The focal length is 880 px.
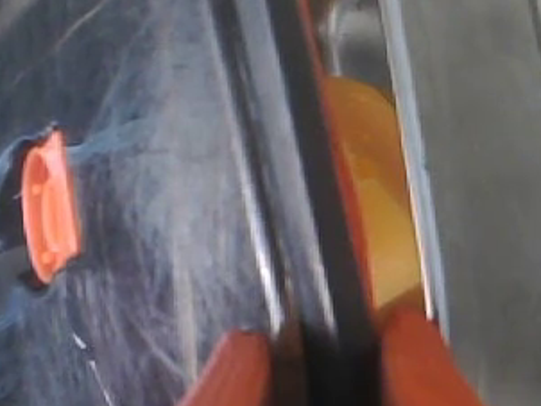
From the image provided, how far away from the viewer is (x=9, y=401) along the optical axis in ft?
0.718

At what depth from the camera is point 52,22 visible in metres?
0.194

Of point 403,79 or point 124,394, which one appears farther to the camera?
point 124,394

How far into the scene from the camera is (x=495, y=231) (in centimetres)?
15.6

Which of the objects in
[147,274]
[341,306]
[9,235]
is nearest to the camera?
[341,306]

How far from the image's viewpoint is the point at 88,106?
179 millimetres

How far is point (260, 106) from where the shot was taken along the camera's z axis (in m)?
0.123

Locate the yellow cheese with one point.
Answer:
(369, 186)

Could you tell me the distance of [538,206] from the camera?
17.2 cm

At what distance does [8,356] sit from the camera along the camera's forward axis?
22.0 cm

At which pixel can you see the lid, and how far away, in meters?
(110, 36), 0.170 meters

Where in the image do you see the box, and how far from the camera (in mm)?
[502, 124], 170 mm

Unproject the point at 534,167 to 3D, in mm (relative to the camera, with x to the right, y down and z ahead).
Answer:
(53, -7, 176)

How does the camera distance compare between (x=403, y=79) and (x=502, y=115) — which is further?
(x=502, y=115)

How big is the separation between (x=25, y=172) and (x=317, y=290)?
0.372 ft

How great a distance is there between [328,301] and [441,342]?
15 mm

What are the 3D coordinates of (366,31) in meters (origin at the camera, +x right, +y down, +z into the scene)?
(0.026, -0.046, 0.232)

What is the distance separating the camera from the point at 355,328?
0.111 metres

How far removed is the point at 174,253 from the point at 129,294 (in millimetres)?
20

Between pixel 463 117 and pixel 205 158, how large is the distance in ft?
0.162
